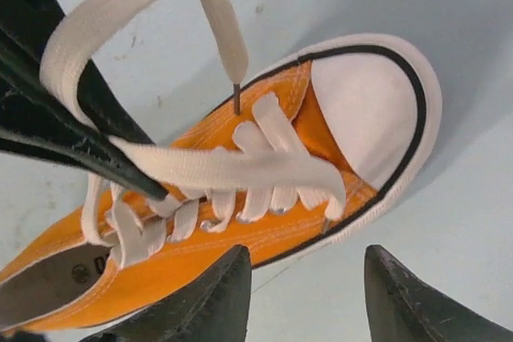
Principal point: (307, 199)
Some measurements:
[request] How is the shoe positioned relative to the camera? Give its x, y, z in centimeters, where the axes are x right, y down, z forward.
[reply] (1.5, -2.1, 19.8)
